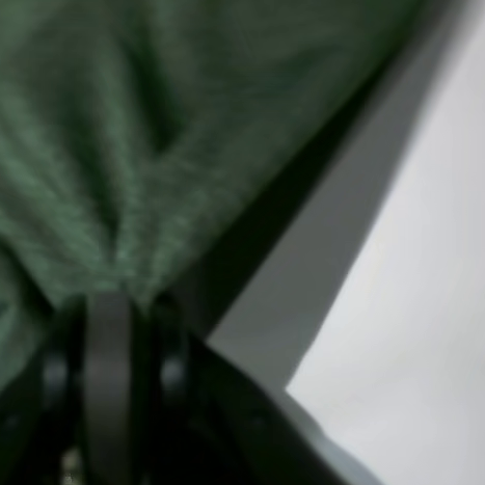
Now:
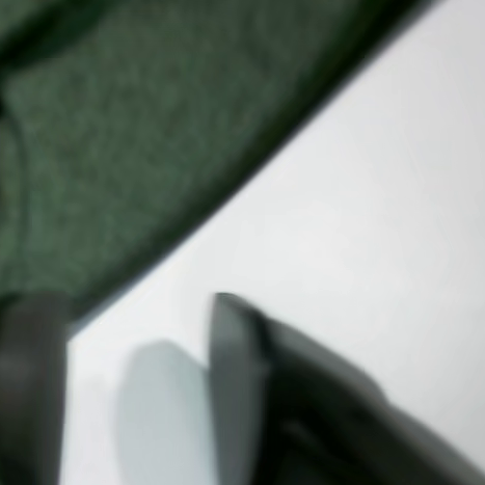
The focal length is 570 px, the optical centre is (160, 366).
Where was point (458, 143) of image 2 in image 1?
out of view
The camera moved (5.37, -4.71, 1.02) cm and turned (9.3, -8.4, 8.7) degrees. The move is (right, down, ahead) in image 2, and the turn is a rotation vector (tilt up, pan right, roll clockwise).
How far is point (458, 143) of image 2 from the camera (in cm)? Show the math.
Match in image 1: out of view, so can't triangulate
Depth by eye: about 10.3 cm
